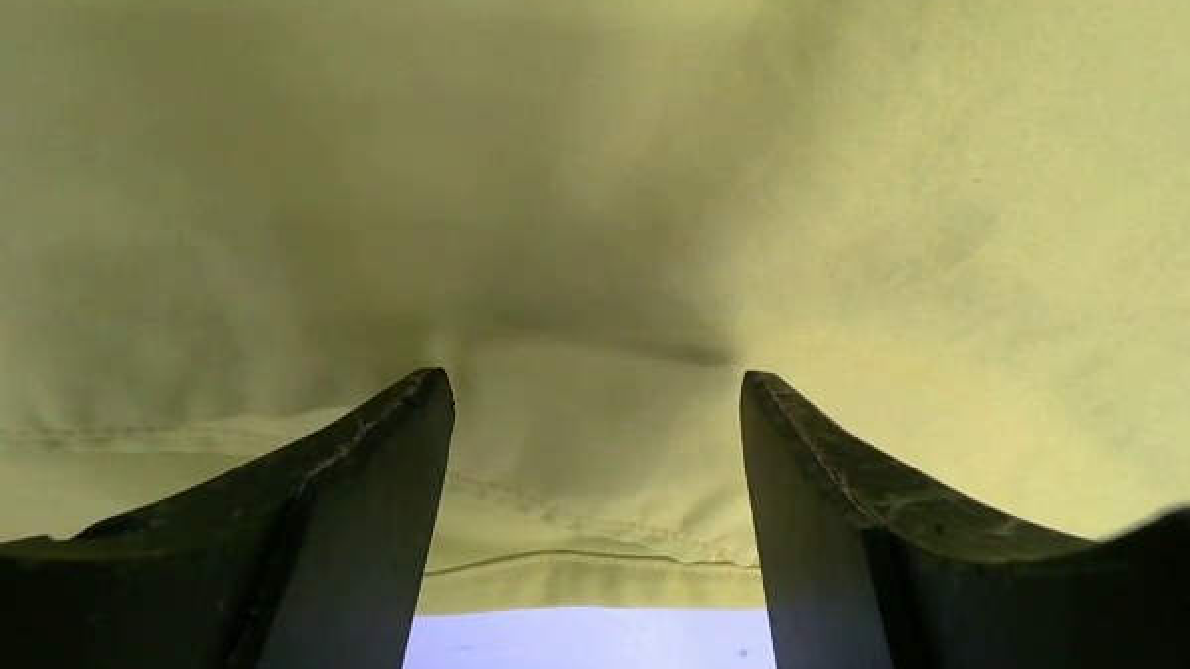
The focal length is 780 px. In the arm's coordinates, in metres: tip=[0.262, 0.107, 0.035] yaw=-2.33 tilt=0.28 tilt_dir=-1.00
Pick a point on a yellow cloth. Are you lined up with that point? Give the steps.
Yellow cloth: pixel (598, 116)
Where the gripper would land: (590, 345)
Error right in the picture ≈ 0.002 m
Error up in the picture ≈ 0.050 m
Picture right, in the arm's axes = (cos(yaw), sin(yaw)) = (cos(-2.33), sin(-2.33)) = (-0.688, -0.725)
Picture up, in the arm's axes = (-sin(yaw), cos(yaw)) = (0.725, -0.688)
Move = error right * picture right + error up * picture up = 0.002 * (-0.688, -0.725) + 0.050 * (0.725, -0.688) = (0.035, -0.036) m
New position = tip + move = (0.262, 0.107) + (0.035, -0.036) = (0.297, 0.071) m
Length of the move = sqrt(0.035^2 + (-0.036)^2) = 0.050 m
Lined up (within 0.02 m)? 0.050 >= 0.02, so no
